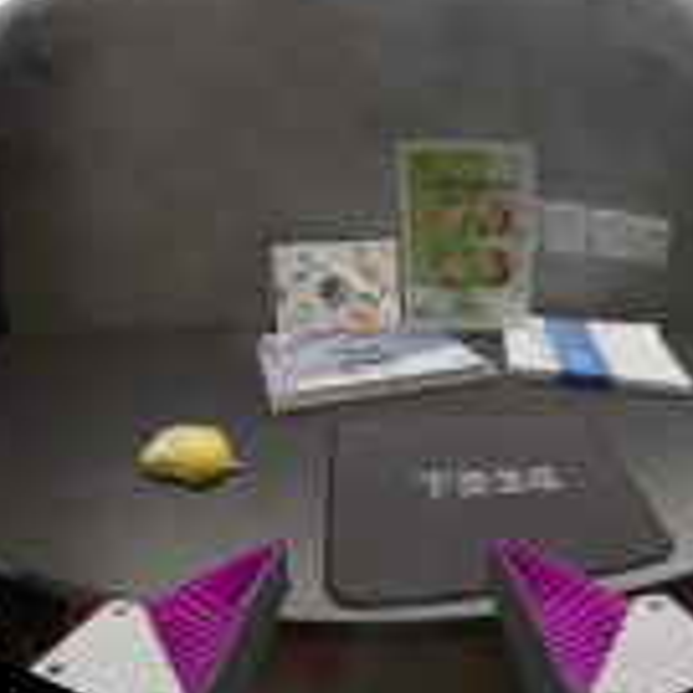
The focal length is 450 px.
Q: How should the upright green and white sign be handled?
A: Grip it gently by its side edges and keep it upright so it doesn't tip over.
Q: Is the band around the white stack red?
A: No, it's blue.
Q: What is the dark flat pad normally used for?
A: Moving a computer mouse on
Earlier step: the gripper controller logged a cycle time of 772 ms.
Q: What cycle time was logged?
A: 772 ms
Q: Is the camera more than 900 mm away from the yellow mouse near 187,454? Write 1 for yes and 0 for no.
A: 0
